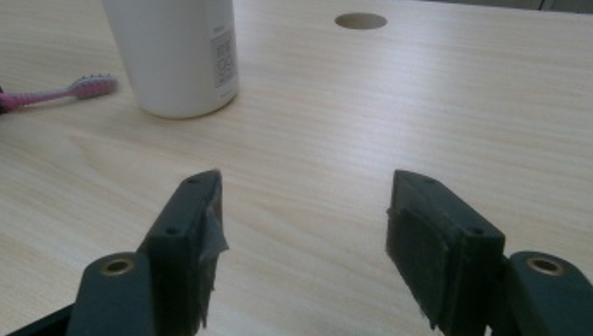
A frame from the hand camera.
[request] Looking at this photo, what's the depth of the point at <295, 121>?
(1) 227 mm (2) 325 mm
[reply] 1
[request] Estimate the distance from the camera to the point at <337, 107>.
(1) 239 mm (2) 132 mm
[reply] 1
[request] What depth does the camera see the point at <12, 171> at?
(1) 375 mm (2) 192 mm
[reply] 2
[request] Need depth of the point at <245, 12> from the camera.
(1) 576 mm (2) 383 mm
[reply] 2
